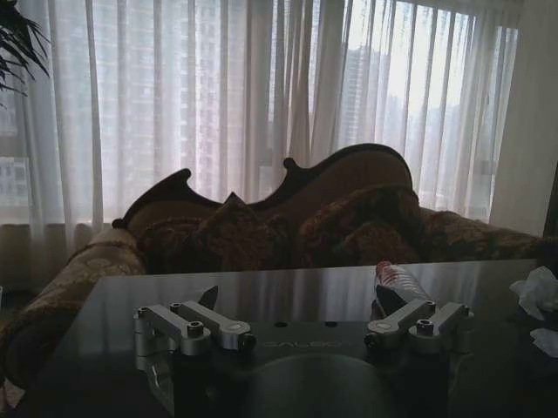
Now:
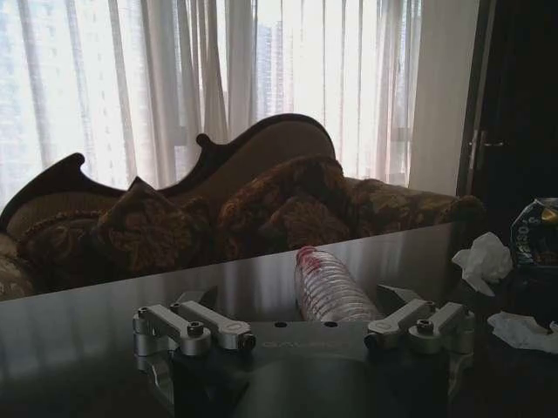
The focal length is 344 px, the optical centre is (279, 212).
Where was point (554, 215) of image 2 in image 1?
out of view
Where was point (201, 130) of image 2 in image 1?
[286, 154]
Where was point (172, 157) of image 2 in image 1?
[257, 175]
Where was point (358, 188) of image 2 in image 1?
[433, 219]
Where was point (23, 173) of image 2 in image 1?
[138, 181]
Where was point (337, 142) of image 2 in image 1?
[416, 172]
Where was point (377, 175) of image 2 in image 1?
[455, 207]
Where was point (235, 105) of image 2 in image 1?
[319, 132]
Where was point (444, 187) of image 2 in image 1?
[529, 226]
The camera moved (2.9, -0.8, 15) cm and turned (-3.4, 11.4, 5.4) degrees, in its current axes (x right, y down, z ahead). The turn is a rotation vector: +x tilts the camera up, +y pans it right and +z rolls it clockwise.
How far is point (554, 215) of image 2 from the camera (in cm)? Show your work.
Match in image 1: out of view, so can't triangulate
Estimated depth ≈ 45.1 cm
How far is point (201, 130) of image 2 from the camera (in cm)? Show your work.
Match in image 1: (286, 154)
Lens distortion: small
Without the rotation = (286, 154) rotated by (3.4, -11.4, -5.4) degrees = (210, 134)
Disparity in x = 210 - 201 = 9 px, too small to triangulate
Estimated depth ≈ 224.2 cm
